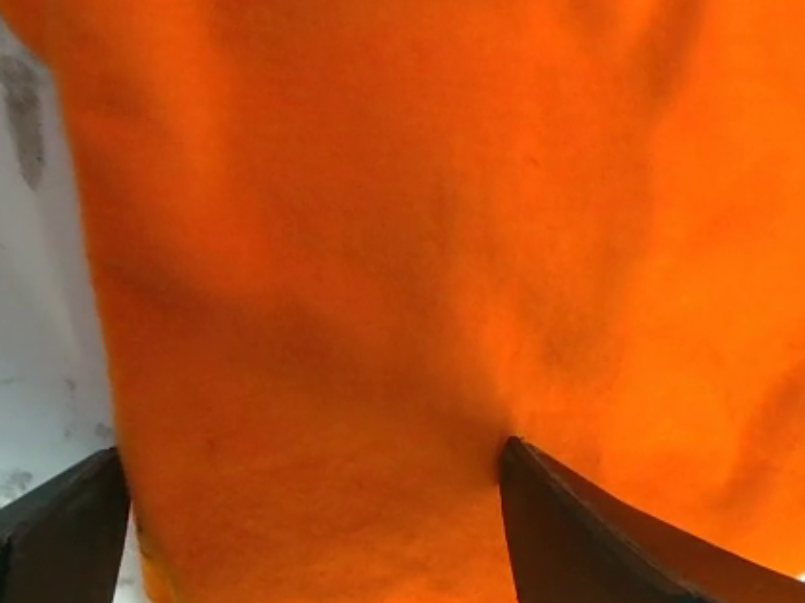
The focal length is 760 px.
<question>what's the side-to-side gap from the fingers to the cloth at (425, 290)
Answer in cm.</question>
<answer>For the cloth at (425, 290): 2.0 cm right.</answer>
<question>how far do I still have to push forward to be even with the cloth at (425, 290)
Answer in cm.</question>
<answer>Roughly 1.3 cm ahead of the tips.</answer>
